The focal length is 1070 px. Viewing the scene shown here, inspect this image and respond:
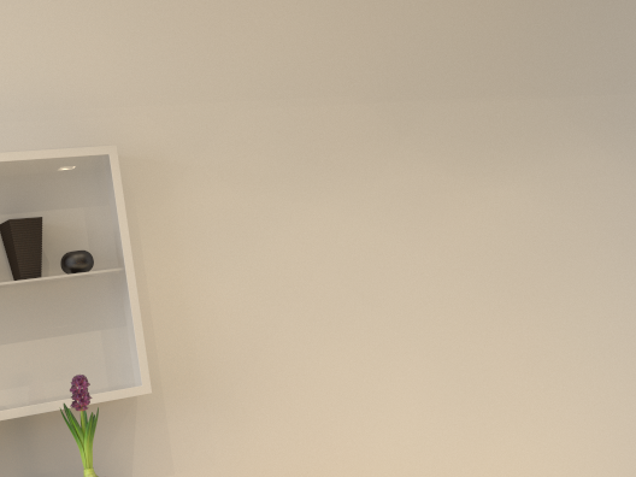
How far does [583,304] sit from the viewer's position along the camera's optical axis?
5091mm

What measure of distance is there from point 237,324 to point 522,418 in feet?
4.71

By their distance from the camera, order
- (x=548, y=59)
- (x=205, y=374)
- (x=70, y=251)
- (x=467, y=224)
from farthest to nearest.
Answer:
1. (x=548, y=59)
2. (x=467, y=224)
3. (x=205, y=374)
4. (x=70, y=251)

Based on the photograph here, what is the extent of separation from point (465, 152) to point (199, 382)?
1.66 m

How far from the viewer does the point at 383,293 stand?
15.1 feet

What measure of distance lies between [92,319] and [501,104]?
2.27 metres

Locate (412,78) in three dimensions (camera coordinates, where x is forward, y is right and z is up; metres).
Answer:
(4.83, 0.43, 0.72)

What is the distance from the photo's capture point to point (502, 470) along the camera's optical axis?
474 cm

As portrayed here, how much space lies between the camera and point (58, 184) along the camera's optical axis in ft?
12.6

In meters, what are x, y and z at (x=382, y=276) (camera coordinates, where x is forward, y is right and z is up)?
(4.60, 0.28, -0.16)

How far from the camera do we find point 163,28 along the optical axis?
4302 mm

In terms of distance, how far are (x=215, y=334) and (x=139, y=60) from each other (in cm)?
113

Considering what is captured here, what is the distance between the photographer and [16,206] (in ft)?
12.3

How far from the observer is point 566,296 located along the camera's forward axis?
505 cm

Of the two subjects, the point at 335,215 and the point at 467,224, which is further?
the point at 467,224

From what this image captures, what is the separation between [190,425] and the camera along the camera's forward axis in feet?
13.5

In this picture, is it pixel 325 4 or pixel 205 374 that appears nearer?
pixel 205 374

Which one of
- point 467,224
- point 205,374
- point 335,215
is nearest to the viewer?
point 205,374

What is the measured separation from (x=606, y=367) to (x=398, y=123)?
5.10 ft

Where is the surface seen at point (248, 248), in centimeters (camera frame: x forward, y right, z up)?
(433, -28, -4)

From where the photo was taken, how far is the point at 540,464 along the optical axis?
4834mm

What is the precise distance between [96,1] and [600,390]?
2.89 m

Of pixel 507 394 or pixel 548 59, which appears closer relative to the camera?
pixel 507 394
